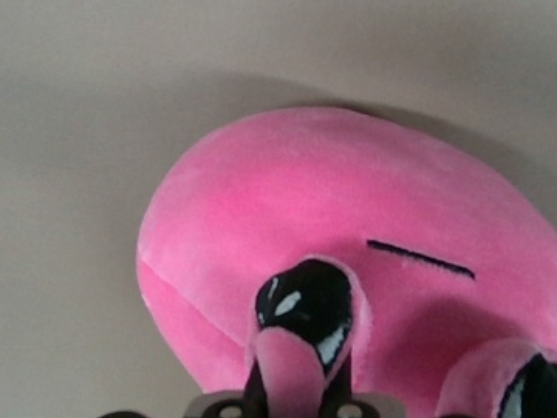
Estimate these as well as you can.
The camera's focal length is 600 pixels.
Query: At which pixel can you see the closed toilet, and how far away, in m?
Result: I'd need a view that shows the closed toilet, and this one doesn't.
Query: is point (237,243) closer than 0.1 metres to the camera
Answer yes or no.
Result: no
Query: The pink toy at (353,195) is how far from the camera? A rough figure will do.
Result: That's 0.19 metres.
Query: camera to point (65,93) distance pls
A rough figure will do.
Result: It's 0.31 metres away.
